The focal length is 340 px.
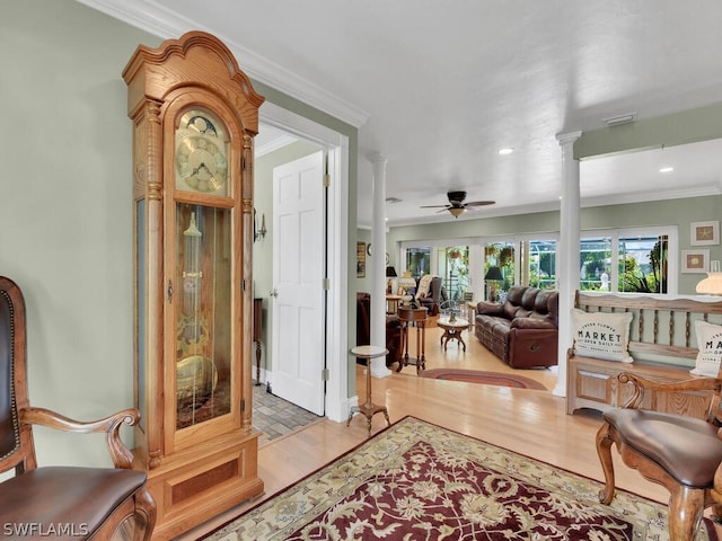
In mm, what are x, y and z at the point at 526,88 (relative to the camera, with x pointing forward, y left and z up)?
(2457, -1209, 1333)

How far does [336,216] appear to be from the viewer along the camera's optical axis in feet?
9.00

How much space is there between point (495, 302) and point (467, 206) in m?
2.70

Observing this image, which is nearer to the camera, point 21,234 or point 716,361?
point 21,234

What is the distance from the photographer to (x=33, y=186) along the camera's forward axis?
4.65 ft

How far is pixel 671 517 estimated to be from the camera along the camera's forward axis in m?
1.28

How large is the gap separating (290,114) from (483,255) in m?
6.97

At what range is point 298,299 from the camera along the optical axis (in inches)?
119

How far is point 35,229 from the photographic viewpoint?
4.68 ft

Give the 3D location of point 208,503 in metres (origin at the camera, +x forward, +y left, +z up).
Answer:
(1.60, 0.73, -1.11)

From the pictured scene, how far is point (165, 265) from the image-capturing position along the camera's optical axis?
149 centimetres

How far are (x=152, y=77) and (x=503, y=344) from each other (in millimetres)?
5190

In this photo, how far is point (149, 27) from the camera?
5.66 ft

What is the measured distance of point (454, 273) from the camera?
9031 mm

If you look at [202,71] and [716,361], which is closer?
[202,71]

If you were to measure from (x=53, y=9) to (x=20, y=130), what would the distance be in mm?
567

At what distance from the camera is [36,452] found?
144 cm

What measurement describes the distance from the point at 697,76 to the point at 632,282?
5.21 metres

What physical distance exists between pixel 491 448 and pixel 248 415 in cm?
165

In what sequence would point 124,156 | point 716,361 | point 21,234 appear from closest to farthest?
point 21,234
point 124,156
point 716,361

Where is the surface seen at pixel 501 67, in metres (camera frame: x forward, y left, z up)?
(2.18, -0.91, 1.32)

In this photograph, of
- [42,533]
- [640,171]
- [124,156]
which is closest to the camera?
[42,533]

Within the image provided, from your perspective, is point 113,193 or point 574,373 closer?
point 113,193
